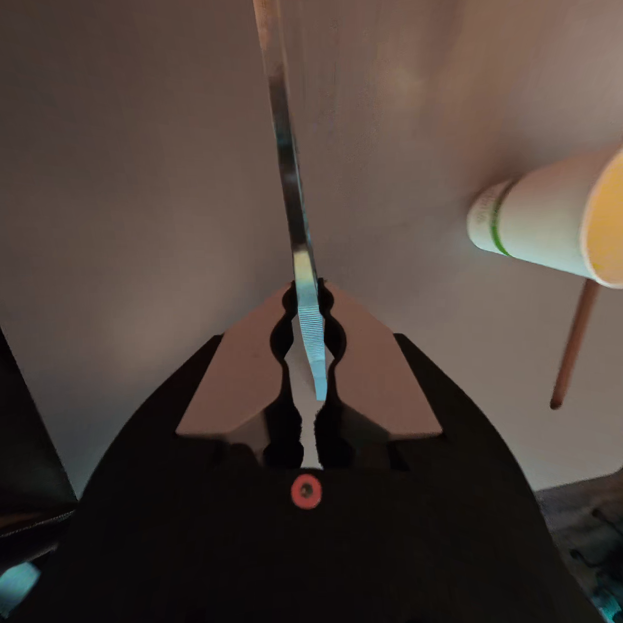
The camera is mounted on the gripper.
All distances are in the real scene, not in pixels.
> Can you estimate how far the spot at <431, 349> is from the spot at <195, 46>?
roughly 33.4 centimeters
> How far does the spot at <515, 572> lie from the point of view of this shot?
roughly 4.0 centimeters
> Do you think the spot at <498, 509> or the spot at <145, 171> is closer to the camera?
the spot at <498, 509>
